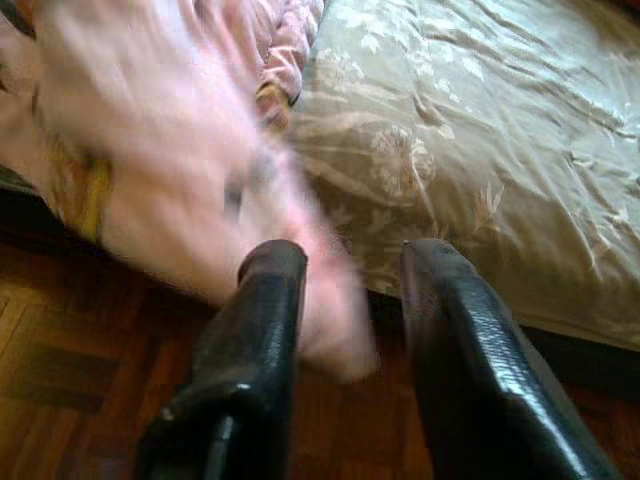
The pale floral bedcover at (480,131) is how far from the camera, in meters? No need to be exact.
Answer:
Estimated at 0.53 meters.
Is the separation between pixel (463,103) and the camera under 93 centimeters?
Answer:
yes
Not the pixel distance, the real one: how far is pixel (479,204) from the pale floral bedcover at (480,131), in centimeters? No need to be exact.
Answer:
Looks like 11 centimeters.
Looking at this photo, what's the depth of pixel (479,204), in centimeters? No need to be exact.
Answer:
I'd say 49 centimeters.
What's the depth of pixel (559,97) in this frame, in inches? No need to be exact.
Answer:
Around 27 inches.
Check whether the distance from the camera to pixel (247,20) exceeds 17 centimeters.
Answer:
yes
